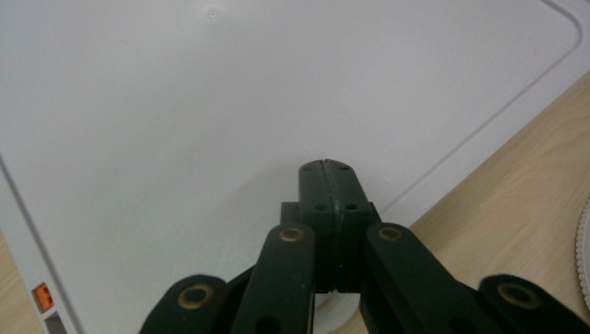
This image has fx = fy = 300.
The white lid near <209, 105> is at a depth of 0.133 meters.
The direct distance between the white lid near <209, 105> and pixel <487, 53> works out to 0.121 meters.
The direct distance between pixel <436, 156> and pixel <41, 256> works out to 0.154 meters.
